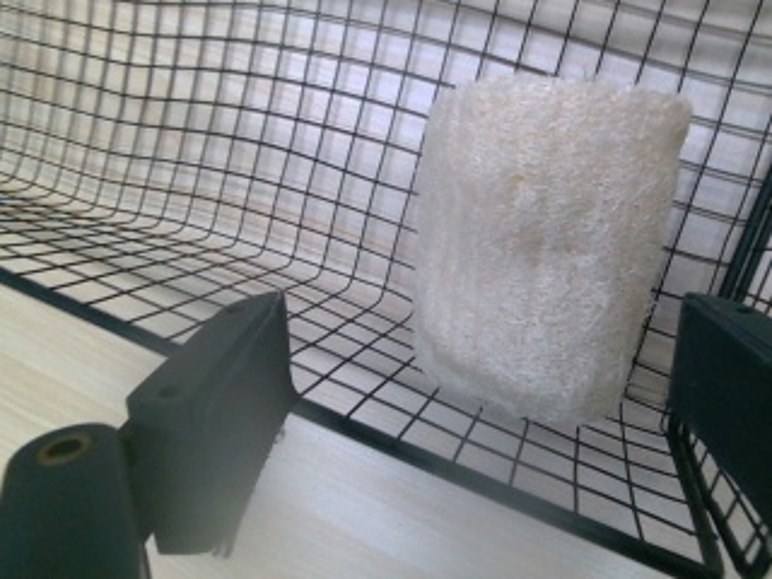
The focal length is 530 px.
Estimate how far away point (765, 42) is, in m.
0.149
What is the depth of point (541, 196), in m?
0.113
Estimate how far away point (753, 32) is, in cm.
15.0
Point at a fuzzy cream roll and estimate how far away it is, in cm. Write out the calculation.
Pixel: (546, 177)
Edges: (501, 407), (566, 81)
Size in pixels = √((566 − 501)² + (407 − 81)²) = 332 px
Real size ≈ 7.4 cm
Depth = focal length × real size ÷ size in pixels = 530 × 7.4 ÷ 332 = 11.8 cm
